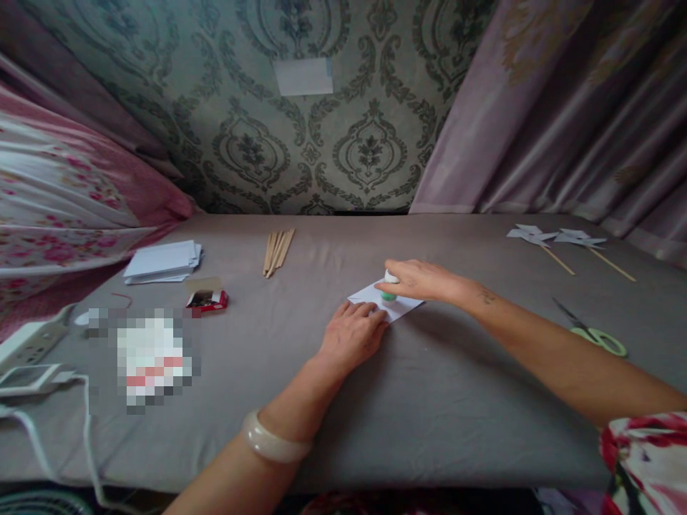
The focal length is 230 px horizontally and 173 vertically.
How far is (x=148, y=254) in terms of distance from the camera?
518 mm

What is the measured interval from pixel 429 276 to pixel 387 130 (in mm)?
611

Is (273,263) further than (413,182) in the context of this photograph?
No

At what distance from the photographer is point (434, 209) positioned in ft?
2.439

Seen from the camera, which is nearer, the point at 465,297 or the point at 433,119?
the point at 465,297

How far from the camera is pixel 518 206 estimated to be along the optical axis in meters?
0.734

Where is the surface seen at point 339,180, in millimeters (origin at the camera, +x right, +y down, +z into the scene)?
(-13, -336, 771)

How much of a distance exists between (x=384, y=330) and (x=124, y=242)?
0.625 m

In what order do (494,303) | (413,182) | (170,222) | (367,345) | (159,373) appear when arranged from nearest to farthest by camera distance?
(494,303) < (367,345) < (159,373) < (170,222) < (413,182)

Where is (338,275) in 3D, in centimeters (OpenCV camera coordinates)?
(-0.9, 5.1, 47.5)

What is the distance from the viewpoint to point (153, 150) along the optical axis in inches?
24.81

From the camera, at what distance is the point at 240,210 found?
2.948 ft

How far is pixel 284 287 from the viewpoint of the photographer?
450mm

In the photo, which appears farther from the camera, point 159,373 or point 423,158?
point 423,158

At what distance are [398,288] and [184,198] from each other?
2.386 ft

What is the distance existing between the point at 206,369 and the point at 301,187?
70.7 centimetres

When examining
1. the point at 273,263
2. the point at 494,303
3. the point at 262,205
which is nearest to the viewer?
the point at 494,303

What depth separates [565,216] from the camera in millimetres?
754

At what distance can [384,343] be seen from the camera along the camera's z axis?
1.092 ft

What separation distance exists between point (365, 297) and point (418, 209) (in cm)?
49.4

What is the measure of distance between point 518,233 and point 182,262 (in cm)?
83.0

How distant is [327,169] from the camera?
0.745m

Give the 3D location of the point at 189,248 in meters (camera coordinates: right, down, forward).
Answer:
(-0.349, -0.027, 0.537)
